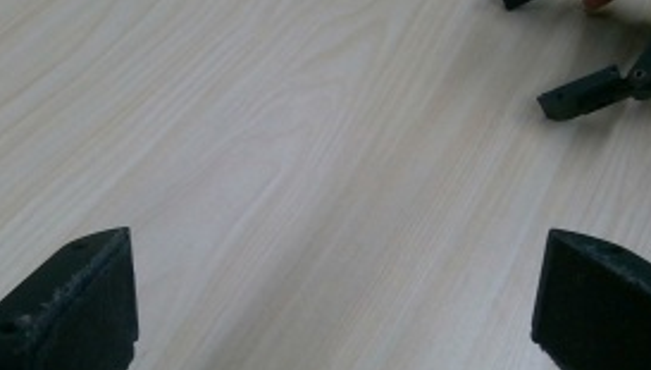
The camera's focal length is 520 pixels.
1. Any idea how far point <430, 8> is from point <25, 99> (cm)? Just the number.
25.0
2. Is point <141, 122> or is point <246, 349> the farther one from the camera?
point <141, 122>
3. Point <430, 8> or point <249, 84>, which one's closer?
point <249, 84>
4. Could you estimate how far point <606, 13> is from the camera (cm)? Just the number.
36.8
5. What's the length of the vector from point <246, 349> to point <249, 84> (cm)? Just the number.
14.7
